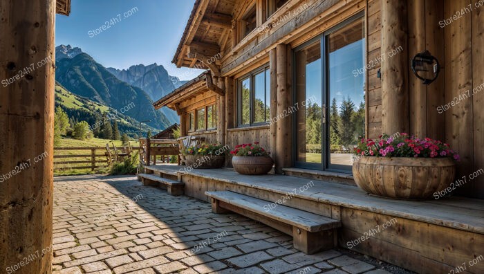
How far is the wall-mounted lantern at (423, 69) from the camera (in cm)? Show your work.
Endpoints: (413, 56), (437, 77)
Real size ≈ 33.1 cm
Size in the image = sqrt((437 - 413)^2 + (77 - 56)^2) = 32 px
Focal length ≈ 290 px
Distance from the camera = focal length * real size / size in the image = 290 * 33.1 / 32 = 300.0 cm
